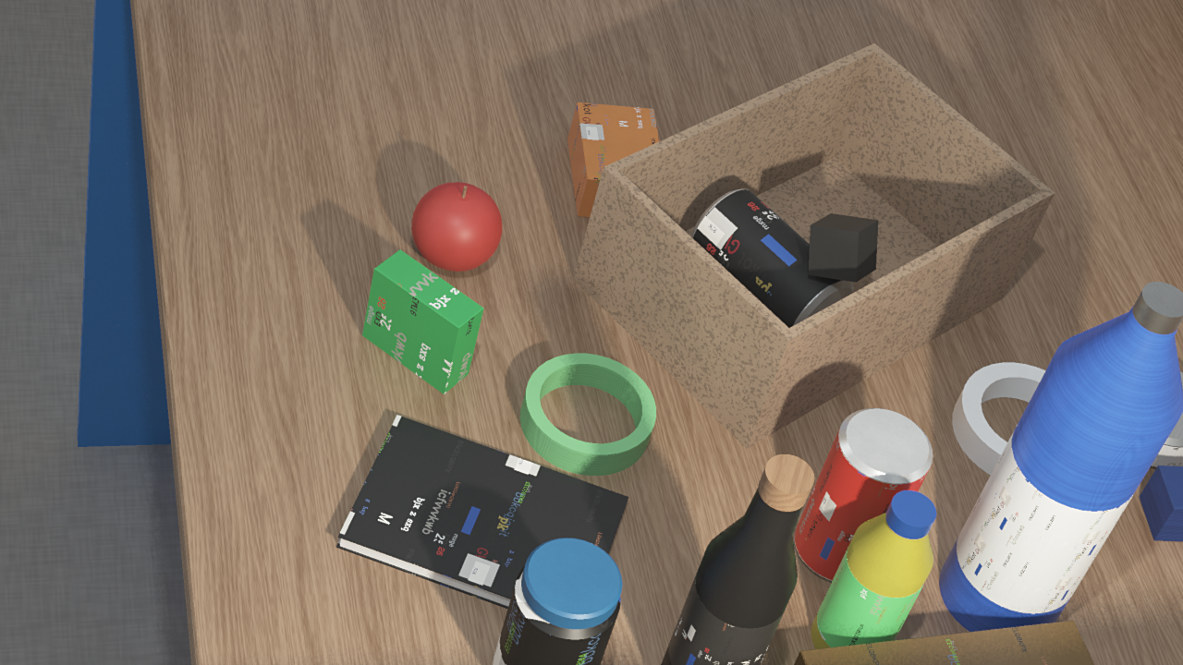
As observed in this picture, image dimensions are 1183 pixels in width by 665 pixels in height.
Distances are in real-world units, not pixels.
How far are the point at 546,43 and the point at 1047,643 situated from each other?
0.708 m

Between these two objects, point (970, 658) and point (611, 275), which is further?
point (611, 275)

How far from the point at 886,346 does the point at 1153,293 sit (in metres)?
0.348

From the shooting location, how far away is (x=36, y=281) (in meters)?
2.814

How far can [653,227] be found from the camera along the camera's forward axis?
5.178 feet

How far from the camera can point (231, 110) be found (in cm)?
173.4

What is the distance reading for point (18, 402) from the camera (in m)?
2.675

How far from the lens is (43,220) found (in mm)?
2890

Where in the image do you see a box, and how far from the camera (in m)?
[421, 321], 1.544 m

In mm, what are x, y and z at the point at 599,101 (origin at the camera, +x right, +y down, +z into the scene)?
(7, -196, 1832)

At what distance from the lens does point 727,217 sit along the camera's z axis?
166.9cm

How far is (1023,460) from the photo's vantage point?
4.648ft

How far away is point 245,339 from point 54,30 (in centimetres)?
171.9

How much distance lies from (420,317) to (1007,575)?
0.447 meters

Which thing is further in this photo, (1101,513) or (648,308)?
(648,308)

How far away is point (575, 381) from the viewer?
1.604 meters

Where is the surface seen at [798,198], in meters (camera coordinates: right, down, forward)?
(0.172, -0.111, 1.794)

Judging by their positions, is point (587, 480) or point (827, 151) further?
point (827, 151)
